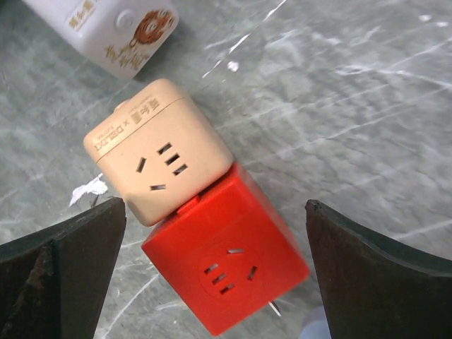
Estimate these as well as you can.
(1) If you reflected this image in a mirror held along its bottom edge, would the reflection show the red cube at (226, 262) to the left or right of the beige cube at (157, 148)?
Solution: right
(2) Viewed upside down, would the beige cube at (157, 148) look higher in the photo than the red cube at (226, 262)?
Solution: no
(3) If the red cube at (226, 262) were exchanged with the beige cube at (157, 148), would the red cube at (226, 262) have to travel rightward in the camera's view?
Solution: no
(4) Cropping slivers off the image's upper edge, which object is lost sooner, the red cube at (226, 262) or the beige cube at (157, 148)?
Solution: the beige cube
